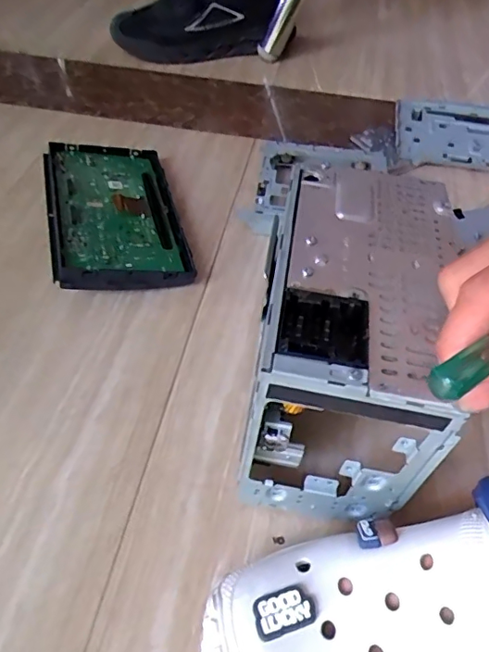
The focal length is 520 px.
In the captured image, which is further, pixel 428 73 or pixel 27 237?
pixel 428 73

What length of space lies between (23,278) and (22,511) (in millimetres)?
210

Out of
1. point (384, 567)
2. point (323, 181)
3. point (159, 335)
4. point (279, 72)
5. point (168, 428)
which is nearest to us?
point (384, 567)

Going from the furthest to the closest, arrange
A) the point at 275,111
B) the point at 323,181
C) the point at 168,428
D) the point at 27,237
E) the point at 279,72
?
1. the point at 279,72
2. the point at 275,111
3. the point at 27,237
4. the point at 168,428
5. the point at 323,181

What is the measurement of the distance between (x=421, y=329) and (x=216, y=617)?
7.09 inches

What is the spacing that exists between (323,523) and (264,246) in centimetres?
27.1

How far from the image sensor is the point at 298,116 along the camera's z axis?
682 mm

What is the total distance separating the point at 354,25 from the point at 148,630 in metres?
0.94

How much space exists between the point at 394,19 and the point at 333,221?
2.525 feet

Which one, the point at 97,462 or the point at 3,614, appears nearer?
the point at 3,614

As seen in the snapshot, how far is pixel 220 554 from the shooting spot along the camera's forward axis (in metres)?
0.33

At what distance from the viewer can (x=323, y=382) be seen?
0.759 feet

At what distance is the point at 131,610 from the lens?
1.008ft

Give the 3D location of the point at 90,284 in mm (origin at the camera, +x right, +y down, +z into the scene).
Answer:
(-129, -35, 435)

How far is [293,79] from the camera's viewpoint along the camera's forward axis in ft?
2.48

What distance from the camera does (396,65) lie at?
0.80m

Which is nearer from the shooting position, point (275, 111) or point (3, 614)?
point (3, 614)

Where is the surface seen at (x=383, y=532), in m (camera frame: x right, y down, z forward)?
(0.073, 0.109, 0.273)

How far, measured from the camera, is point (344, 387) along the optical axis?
23.1cm

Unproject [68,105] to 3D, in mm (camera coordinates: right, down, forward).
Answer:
(-212, -267, 628)

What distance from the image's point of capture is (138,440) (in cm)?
37.4

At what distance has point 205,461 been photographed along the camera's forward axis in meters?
0.37

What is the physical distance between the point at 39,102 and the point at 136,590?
1.853ft
